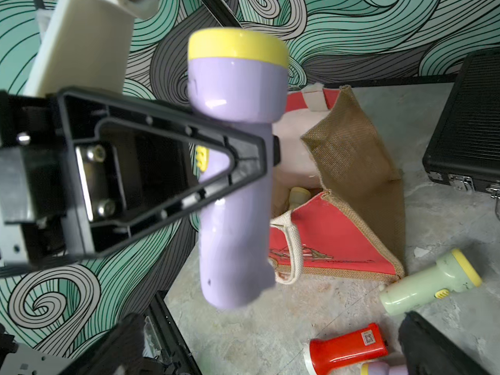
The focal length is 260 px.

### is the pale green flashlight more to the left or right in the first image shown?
Right

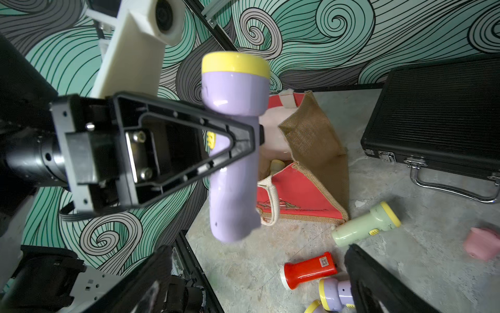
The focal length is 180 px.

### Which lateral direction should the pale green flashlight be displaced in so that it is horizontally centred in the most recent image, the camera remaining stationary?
Left

